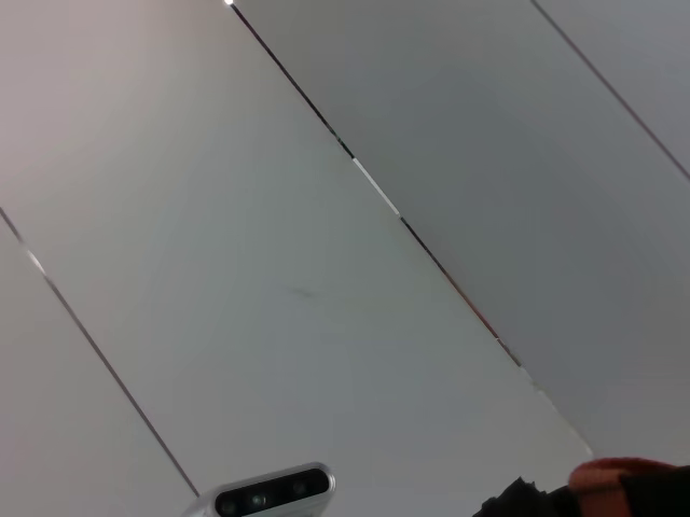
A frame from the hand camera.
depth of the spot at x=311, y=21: 80.2 centimetres.
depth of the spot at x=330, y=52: 80.5 centimetres.
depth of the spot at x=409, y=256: 84.7 centimetres.
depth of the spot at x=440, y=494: 77.4 centimetres.
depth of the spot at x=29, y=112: 82.8 centimetres.
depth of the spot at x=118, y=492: 72.5 centimetres.
